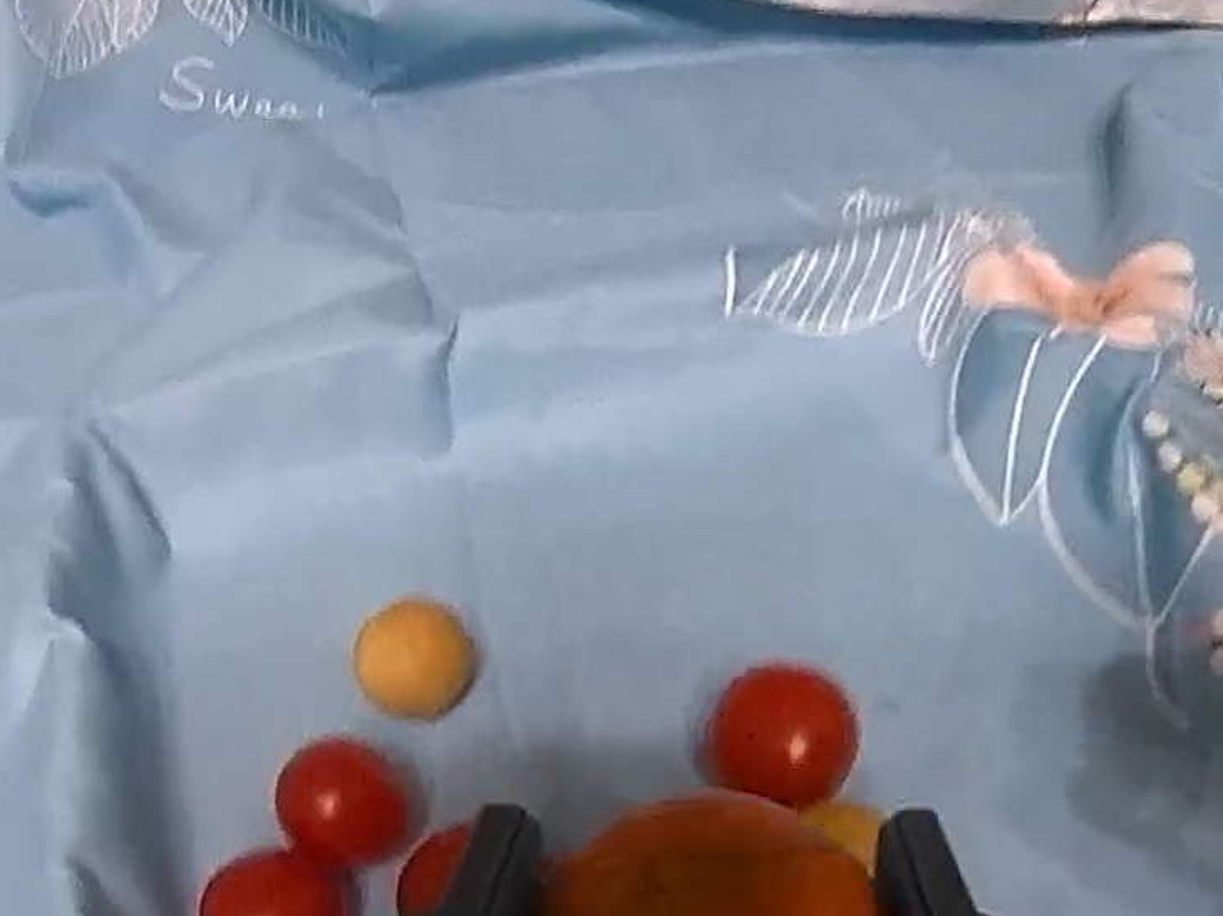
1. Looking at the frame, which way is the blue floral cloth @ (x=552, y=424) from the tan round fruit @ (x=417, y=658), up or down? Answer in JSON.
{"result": "up"}
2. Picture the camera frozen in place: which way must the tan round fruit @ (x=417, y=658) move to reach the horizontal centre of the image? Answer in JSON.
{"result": "right"}
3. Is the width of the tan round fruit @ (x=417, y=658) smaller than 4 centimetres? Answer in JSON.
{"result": true}
